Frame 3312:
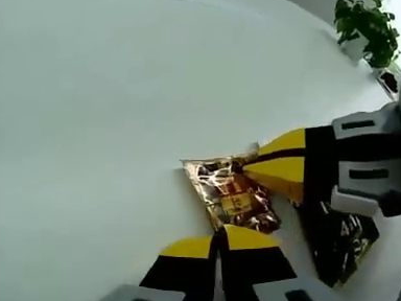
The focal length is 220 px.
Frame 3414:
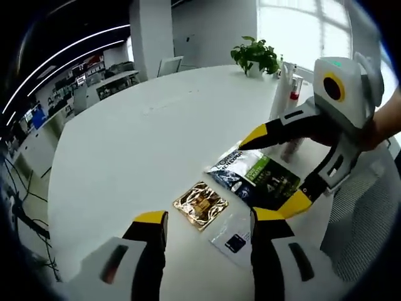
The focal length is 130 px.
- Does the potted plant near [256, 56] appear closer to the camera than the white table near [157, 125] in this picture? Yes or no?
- no
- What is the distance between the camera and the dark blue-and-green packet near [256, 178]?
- 0.217 m
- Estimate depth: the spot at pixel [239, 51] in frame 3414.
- 0.766 m
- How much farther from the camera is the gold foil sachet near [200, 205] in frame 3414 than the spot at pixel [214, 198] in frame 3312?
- 0.052 m
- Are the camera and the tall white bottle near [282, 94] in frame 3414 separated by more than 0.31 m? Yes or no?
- no
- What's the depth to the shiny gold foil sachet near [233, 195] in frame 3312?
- 0.147 m
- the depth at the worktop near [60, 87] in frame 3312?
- 0.146 m
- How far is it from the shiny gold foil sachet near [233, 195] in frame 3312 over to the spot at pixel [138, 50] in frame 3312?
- 0.169 m
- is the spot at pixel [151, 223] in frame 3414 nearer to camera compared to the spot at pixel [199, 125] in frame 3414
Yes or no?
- yes
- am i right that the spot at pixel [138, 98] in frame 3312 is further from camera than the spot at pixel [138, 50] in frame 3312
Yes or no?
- no
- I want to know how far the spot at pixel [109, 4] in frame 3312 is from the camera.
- 0.240 m
